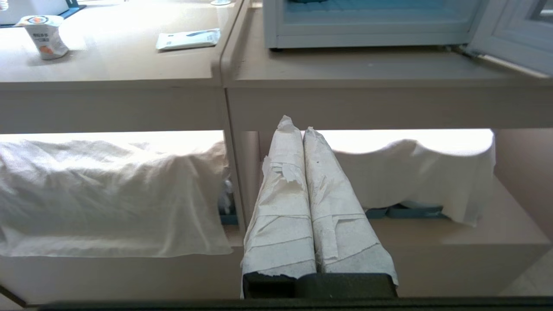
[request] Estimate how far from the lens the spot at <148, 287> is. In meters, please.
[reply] Roughly 0.93 m
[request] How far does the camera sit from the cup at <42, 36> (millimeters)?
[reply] Roughly 472 mm
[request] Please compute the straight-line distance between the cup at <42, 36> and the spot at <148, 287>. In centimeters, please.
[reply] Roughly 79 cm
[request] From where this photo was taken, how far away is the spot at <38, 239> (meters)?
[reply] Roughly 0.78 m
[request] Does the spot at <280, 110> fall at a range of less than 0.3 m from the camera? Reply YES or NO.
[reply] NO
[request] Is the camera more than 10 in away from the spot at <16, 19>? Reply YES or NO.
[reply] YES
